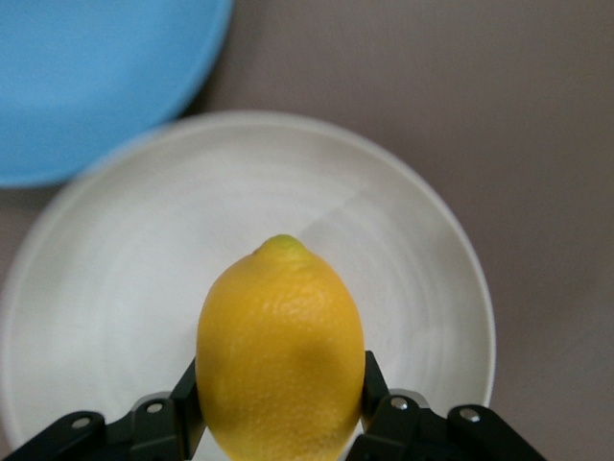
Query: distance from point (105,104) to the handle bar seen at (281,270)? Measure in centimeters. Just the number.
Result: not in the image
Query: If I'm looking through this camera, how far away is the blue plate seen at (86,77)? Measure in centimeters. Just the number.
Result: 17.4
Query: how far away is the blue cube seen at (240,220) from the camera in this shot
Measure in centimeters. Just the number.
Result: blue cube not visible
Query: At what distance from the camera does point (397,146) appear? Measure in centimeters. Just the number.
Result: 20.0
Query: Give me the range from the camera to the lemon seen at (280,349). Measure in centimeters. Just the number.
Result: 11.3
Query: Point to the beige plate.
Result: (125,279)
